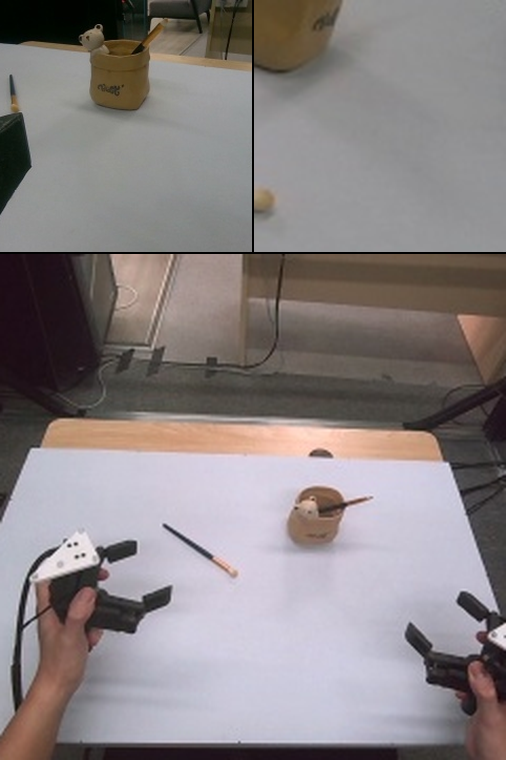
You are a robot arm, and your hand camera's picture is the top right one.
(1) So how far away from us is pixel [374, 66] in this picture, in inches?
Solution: Approximately 15.7 in.
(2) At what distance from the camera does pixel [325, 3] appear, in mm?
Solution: The camera is 340 mm from pixel [325, 3].
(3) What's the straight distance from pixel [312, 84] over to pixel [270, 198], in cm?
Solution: Somewhere around 12.1 cm.
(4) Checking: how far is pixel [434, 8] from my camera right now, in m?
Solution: About 0.510 m.
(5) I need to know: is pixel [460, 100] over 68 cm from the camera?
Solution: no
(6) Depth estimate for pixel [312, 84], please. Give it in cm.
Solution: Roughly 35.4 cm.
